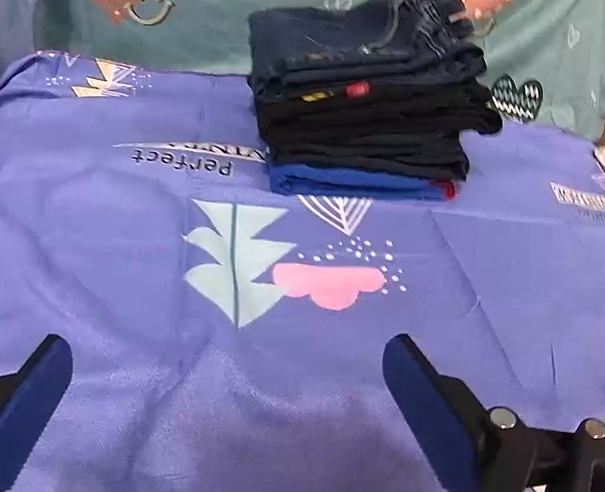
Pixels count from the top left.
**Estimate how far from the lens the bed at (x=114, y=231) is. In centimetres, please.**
about 29.1 cm

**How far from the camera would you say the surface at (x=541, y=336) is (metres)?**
about 0.275 m

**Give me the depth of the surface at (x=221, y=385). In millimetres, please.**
about 202 mm

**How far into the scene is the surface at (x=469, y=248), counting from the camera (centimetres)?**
about 36.1 cm

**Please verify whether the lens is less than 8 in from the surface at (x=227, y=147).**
nope

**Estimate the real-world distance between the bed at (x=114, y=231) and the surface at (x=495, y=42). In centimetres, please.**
about 70.9 cm

